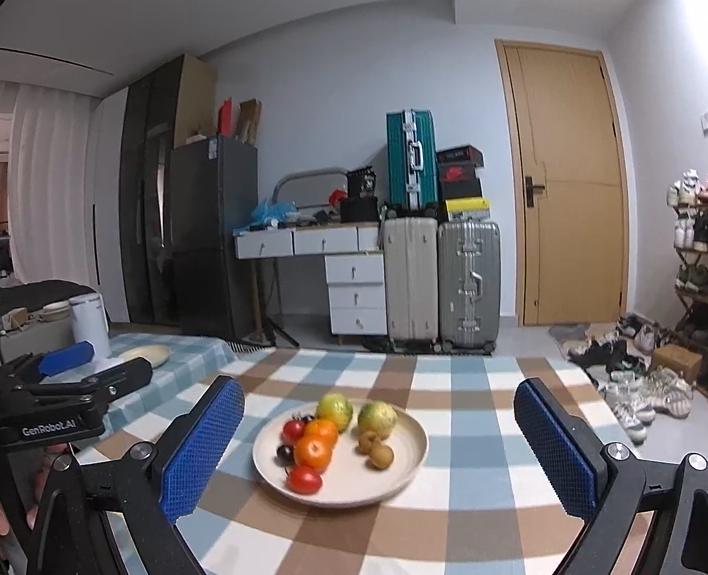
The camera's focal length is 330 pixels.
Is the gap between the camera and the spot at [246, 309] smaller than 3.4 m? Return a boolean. True
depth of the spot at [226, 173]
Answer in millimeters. About 2078 mm.
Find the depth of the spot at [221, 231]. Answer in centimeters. Approximately 207.1 cm.
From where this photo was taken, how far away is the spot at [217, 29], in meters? Maybe 1.997 m.
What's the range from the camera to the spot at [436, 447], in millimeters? 356 mm.
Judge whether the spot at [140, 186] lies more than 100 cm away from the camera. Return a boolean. True
